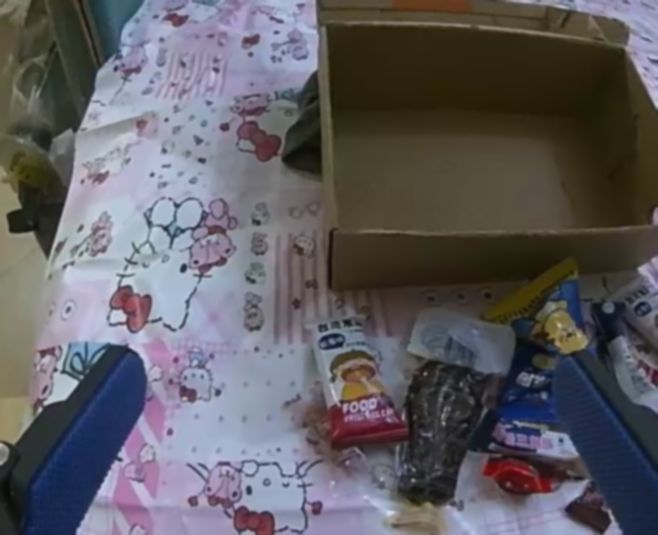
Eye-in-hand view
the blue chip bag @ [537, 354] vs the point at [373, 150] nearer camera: The blue chip bag @ [537, 354]
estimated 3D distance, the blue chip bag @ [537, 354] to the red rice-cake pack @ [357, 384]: 11.8cm
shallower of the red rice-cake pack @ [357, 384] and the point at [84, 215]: The red rice-cake pack @ [357, 384]
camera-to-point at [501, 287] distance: 36.2cm
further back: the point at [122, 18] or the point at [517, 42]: The point at [122, 18]
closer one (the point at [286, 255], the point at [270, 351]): The point at [270, 351]
